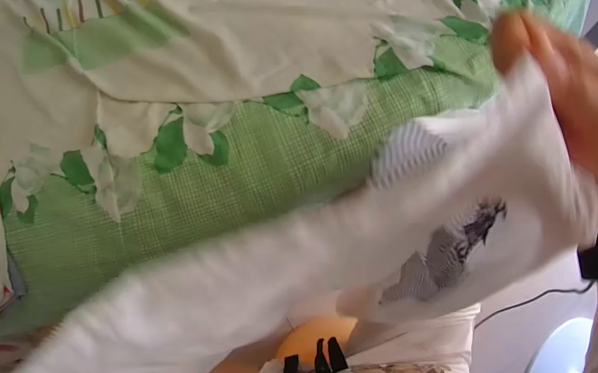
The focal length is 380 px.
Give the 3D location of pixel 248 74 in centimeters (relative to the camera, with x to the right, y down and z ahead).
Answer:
(-6.2, -14.1, 46.3)

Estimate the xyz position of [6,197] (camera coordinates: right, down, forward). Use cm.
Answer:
(-42.6, 3.2, 44.0)

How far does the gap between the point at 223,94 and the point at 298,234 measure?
0.389m

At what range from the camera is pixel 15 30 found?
1.613 feet

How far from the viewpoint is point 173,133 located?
45.4 cm

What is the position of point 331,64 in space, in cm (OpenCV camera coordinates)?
(4.4, -15.0, 45.8)

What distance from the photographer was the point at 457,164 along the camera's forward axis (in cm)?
10.6

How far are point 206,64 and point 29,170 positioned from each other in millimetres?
306

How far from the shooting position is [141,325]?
0.120 meters

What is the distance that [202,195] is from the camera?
446 millimetres

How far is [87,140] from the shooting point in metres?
0.462

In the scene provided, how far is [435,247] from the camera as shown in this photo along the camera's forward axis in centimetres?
33.8

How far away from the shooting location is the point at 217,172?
1.474 feet

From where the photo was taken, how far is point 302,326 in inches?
32.50
